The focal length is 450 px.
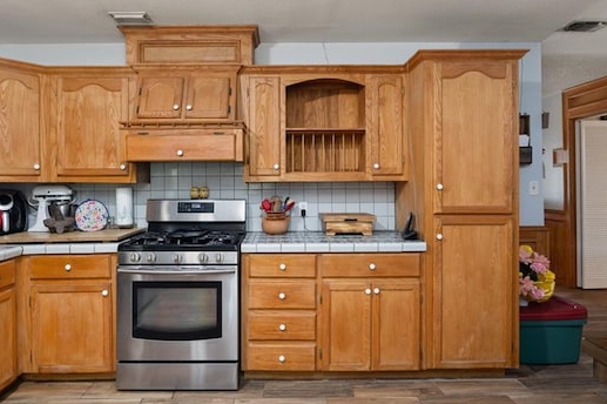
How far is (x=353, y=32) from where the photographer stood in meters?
3.21

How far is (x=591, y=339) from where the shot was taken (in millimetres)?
1758

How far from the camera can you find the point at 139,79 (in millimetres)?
3037

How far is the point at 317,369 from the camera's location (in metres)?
2.85

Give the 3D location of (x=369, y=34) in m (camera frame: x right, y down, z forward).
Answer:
(0.48, -1.23, 3.27)

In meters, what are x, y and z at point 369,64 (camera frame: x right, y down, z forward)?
(0.50, -1.06, 3.42)

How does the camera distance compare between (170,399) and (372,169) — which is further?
(372,169)

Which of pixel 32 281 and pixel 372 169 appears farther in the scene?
pixel 372 169

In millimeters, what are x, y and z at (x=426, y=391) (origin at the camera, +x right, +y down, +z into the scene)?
(743, 1146, 2777)

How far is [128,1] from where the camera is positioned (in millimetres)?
2650

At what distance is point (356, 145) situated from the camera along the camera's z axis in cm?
339

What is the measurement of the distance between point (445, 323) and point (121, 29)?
292cm

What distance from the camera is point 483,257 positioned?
2.86m

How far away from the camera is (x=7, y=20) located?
2880mm

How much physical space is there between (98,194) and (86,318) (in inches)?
41.8

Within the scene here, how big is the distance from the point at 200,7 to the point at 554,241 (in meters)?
5.13

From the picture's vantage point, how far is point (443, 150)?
281 centimetres

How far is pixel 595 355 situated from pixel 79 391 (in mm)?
2704

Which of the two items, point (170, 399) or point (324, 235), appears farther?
point (324, 235)

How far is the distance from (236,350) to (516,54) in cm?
251

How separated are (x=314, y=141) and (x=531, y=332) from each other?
201 centimetres
